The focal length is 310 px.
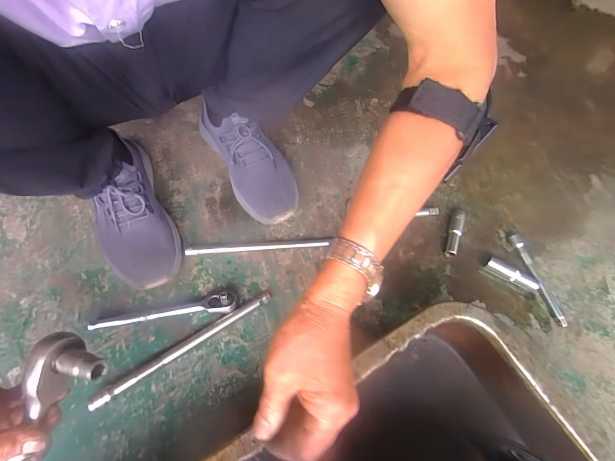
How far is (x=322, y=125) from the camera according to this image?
2.019ft

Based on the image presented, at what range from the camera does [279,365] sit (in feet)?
0.75

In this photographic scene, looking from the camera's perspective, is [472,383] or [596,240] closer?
[472,383]

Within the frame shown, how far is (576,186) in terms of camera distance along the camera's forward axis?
1.961 feet

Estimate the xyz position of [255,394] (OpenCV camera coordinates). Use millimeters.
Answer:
(-67, 214, 410)

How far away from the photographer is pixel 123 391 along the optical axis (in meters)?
0.40

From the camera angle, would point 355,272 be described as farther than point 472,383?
No

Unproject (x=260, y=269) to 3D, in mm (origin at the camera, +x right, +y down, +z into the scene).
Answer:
(-73, 60, 484)

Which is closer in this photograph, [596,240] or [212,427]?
[212,427]

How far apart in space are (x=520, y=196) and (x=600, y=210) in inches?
5.73

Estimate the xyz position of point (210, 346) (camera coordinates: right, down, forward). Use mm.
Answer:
(-135, 161, 437)

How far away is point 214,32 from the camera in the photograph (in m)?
0.33

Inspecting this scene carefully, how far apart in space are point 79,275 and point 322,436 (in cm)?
42.8

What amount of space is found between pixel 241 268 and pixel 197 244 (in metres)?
0.08

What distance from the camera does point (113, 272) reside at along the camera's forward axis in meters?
0.47

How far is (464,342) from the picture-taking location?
16.38 inches

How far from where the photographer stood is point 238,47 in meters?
0.34

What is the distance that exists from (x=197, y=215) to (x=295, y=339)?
35.2cm

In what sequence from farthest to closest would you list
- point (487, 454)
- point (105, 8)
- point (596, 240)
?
1. point (596, 240)
2. point (487, 454)
3. point (105, 8)

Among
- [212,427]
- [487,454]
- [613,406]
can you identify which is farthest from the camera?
[613,406]

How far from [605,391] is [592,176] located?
0.39m

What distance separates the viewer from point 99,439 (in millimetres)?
374

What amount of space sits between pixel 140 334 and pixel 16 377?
0.15 metres
